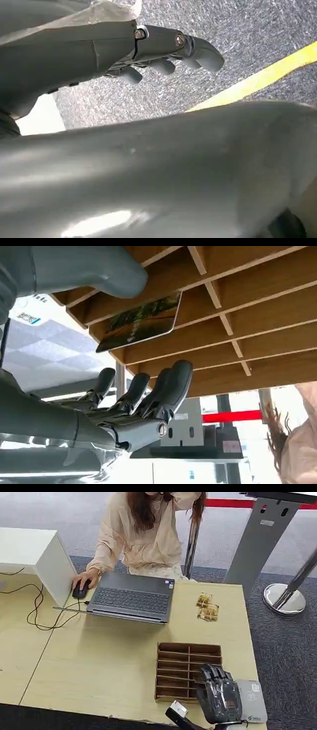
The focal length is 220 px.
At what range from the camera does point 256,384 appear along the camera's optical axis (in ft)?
0.617

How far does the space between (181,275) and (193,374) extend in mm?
114

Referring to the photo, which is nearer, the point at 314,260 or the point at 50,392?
the point at 314,260

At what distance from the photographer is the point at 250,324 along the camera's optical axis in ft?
0.502

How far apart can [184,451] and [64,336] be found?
1.642 m

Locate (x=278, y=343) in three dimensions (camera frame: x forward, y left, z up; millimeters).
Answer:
(163, -88, 15)

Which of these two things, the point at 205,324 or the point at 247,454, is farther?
the point at 247,454

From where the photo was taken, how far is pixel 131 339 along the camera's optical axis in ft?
0.416

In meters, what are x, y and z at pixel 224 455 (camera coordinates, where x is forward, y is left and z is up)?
(0.926, -0.280, -0.386)

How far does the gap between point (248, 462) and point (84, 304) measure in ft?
11.588

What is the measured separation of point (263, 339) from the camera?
0.169 metres

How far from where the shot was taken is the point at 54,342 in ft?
7.065

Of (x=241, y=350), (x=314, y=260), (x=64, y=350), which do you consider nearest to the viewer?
(x=314, y=260)

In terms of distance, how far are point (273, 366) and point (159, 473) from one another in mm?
3992

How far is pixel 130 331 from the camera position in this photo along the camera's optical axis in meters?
0.135

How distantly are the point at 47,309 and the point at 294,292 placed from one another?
0.820 feet

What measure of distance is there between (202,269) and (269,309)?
0.060 meters

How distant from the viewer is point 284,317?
14.3 cm

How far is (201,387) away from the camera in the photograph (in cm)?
21.5

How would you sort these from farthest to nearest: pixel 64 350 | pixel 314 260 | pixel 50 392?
1. pixel 50 392
2. pixel 64 350
3. pixel 314 260

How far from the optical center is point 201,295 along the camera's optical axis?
154mm

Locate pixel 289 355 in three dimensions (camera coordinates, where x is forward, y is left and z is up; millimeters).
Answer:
(182, -107, 8)
